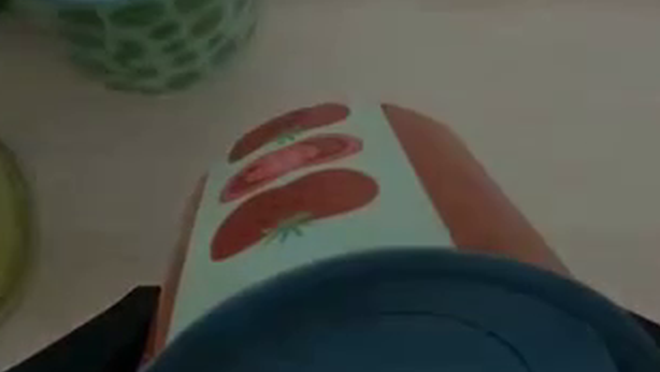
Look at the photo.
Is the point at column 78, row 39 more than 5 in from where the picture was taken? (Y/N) Y.
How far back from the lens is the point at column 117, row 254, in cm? 18.7
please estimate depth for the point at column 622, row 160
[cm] 20.2
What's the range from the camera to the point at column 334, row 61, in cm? 20.2
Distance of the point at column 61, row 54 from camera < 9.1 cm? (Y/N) N.
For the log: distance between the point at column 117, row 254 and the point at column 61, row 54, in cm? 6.0
